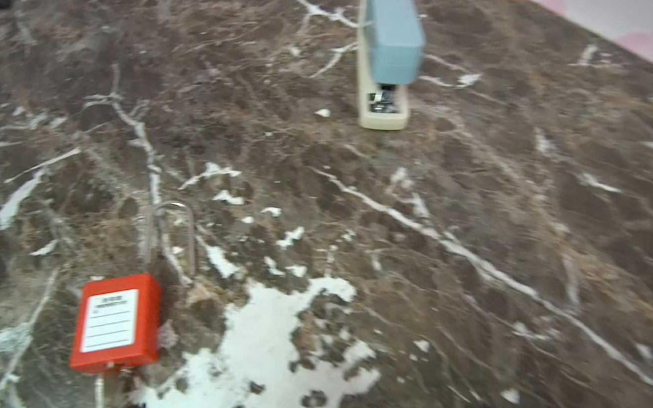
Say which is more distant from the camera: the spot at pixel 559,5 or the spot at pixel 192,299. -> spot at pixel 559,5
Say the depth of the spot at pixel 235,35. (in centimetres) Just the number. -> 34.6
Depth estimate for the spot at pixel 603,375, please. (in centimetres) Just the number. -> 19.9
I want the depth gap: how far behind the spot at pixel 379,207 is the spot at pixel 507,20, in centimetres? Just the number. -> 13.5
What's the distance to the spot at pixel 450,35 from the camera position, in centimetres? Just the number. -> 36.5
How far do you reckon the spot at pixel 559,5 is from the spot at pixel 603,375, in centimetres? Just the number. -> 38.1
